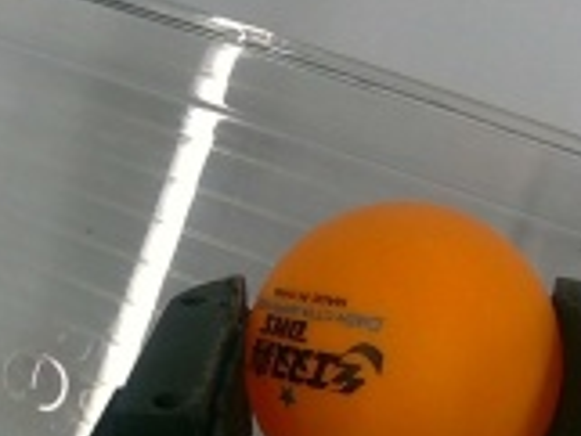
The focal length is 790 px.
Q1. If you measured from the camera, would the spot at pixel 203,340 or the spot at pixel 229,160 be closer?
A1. Of the spot at pixel 203,340 and the spot at pixel 229,160, the lower depth value goes to the spot at pixel 203,340.

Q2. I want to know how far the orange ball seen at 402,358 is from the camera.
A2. The orange ball seen at 402,358 sits 7.3 cm from the camera.

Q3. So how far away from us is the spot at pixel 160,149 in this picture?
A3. The camera sees the spot at pixel 160,149 at a depth of 19.4 cm.

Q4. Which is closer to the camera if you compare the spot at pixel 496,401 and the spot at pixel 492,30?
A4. Out of the spot at pixel 496,401 and the spot at pixel 492,30, closest to the camera is the spot at pixel 496,401.

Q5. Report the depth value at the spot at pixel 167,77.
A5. The spot at pixel 167,77 appears at a camera distance of 19.5 cm.

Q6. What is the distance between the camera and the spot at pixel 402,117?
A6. Seen from the camera, the spot at pixel 402,117 lies at a depth of 18.3 cm.

